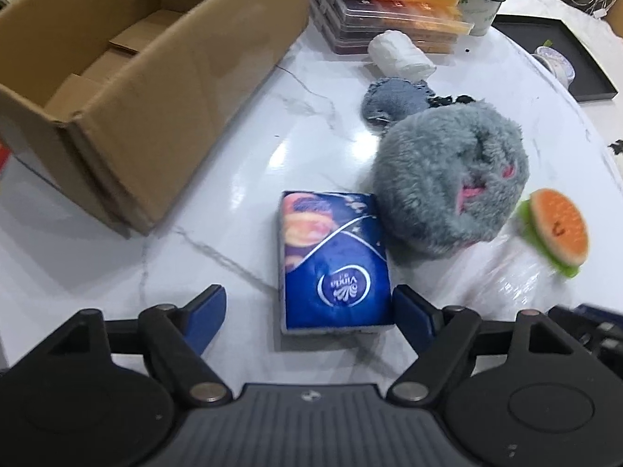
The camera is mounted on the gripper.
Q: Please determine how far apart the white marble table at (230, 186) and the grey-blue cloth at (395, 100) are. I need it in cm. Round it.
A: Roughly 13 cm in a straight line.
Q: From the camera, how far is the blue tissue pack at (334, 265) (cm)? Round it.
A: Close to 15 cm.
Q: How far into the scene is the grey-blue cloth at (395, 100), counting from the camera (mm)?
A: The camera is 227 mm from the grey-blue cloth at (395, 100).
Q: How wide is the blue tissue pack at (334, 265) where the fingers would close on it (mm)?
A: 47 mm, roughly.
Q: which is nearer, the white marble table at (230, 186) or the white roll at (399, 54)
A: Looks like the white marble table.
